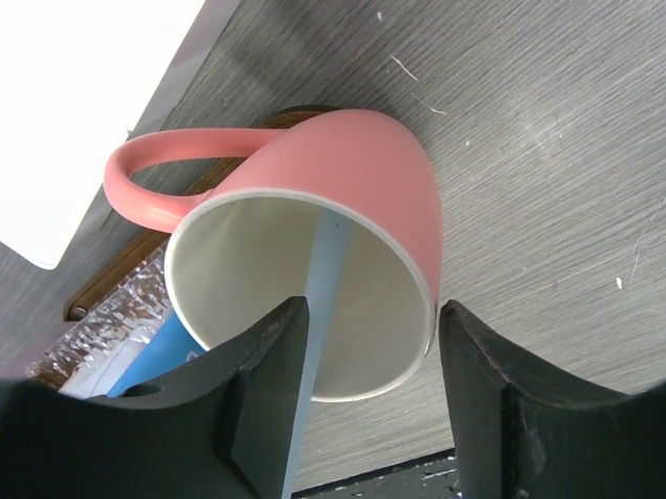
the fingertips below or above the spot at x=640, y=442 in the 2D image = above
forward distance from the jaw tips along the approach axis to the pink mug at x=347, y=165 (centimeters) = 2
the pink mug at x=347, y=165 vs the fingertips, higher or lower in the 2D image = higher
